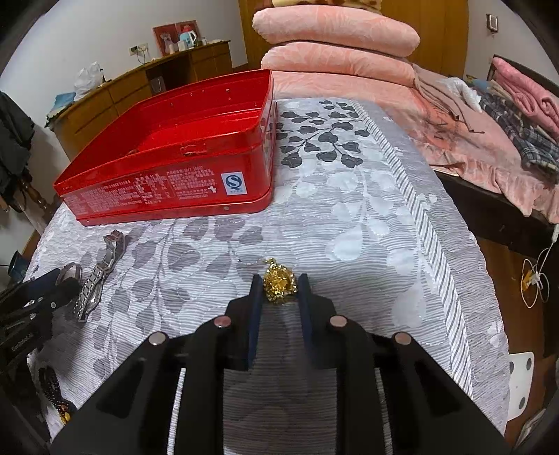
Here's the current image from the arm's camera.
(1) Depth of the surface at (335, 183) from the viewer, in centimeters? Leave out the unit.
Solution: 17.7
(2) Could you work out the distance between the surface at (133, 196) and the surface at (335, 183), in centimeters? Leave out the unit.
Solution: 17.3
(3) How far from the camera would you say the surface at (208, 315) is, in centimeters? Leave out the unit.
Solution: 11.7
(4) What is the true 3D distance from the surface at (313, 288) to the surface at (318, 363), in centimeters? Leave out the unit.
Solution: 6.3
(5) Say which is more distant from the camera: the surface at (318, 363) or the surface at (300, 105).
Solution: surface at (300, 105)
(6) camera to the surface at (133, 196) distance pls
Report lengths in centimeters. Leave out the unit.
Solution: 14.8
